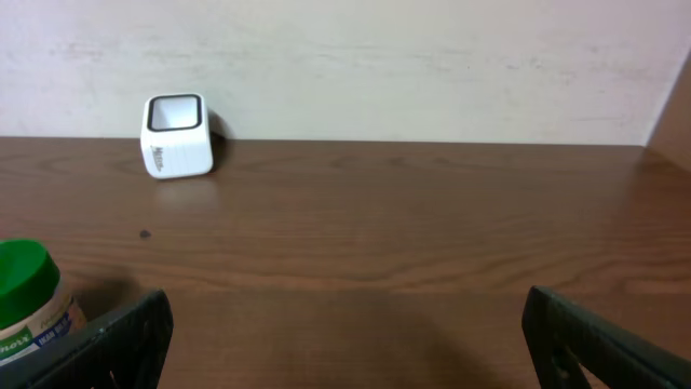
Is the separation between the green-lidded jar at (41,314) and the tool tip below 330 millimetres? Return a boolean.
True
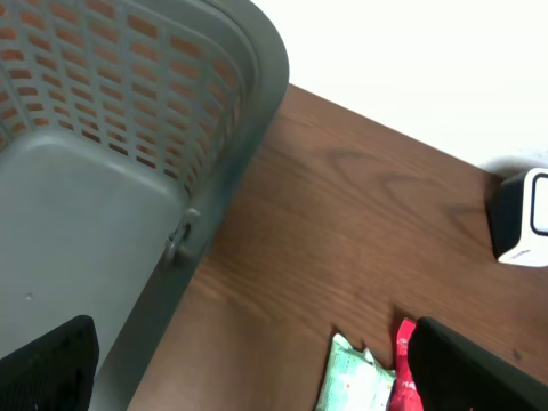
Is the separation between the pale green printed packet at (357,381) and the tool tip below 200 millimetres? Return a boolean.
False
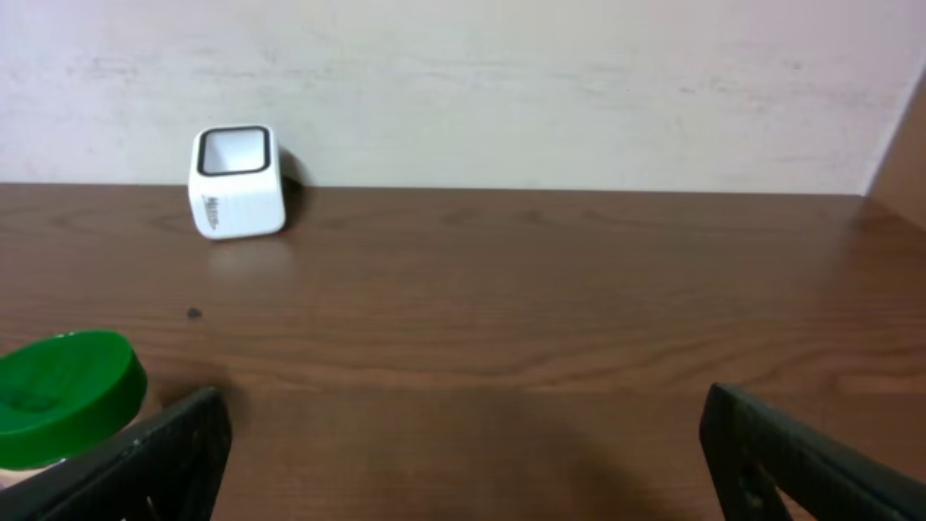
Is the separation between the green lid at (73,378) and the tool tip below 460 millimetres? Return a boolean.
True
